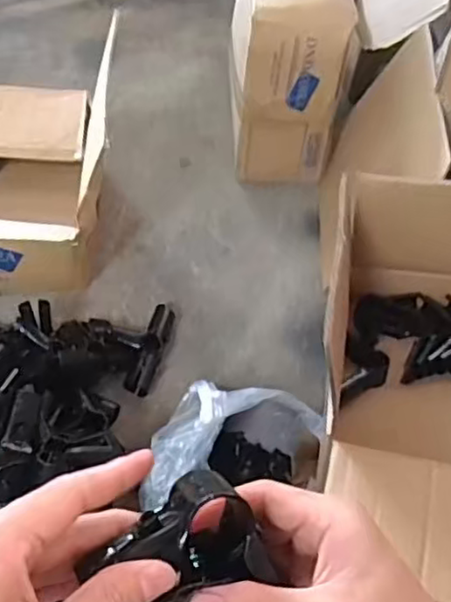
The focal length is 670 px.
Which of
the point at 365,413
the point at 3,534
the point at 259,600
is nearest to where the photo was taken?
the point at 3,534

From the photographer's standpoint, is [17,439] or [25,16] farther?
[25,16]

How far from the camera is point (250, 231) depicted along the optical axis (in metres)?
1.095

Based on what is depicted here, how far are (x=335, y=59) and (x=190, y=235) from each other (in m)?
0.326

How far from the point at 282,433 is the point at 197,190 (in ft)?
1.617

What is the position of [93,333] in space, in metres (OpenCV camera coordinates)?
(-0.177, 0.045, 0.896)

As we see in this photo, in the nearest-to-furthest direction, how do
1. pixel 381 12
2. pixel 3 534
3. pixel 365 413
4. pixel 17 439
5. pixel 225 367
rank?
pixel 3 534
pixel 17 439
pixel 365 413
pixel 225 367
pixel 381 12

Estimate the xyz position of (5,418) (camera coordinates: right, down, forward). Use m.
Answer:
(-0.227, 0.121, 0.674)

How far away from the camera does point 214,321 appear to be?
971 millimetres

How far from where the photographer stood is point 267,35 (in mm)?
962

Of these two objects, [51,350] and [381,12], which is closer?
[51,350]

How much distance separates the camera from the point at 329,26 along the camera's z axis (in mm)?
961

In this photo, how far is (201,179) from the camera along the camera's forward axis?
118.8cm

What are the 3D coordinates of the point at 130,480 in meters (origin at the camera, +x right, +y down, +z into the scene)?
(-0.042, 0.079, 0.288)

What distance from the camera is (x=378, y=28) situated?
1302 millimetres

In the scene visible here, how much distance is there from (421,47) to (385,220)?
311 mm

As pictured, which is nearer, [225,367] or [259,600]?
[259,600]

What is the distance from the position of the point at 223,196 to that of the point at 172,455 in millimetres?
592

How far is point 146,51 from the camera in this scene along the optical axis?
1.375 metres

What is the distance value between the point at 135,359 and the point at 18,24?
85.3 centimetres

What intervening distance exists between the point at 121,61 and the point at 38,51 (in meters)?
0.159

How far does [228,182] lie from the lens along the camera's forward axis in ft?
3.896

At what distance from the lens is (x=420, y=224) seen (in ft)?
2.776
